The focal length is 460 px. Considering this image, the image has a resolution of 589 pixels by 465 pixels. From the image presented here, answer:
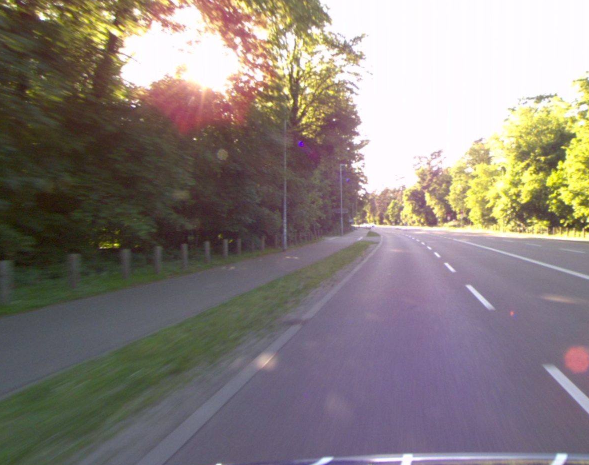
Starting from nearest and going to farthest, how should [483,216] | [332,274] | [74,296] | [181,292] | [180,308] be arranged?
[180,308] < [74,296] < [181,292] < [332,274] < [483,216]

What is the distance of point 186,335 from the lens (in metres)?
7.49

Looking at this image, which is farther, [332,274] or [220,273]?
[220,273]

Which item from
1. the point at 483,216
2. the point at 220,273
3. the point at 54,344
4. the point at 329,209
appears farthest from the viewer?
the point at 483,216

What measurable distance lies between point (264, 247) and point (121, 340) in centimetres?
1655

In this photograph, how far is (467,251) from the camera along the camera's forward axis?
21699mm

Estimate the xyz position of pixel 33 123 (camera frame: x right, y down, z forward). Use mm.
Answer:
(-5110, -2256, 11010)

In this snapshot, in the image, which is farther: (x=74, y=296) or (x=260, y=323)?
(x=74, y=296)

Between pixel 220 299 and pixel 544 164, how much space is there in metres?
49.4

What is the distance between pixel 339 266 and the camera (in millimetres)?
16982

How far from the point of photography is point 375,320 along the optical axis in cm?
774

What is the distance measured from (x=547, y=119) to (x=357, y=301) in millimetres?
43364

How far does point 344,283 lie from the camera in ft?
42.1

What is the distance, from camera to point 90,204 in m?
16.5

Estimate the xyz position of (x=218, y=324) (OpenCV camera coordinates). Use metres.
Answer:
(-1.11, 1.49, 7.95)

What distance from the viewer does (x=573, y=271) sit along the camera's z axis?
11683mm

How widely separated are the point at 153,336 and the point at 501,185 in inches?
2133

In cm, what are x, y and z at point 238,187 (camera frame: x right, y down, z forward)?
(-205, -188, 2016)

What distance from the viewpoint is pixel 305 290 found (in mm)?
11375

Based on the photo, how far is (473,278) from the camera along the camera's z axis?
11773 millimetres

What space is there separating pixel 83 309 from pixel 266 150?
12417mm

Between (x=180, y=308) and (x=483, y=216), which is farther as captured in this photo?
(x=483, y=216)

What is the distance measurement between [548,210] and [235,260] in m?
36.2
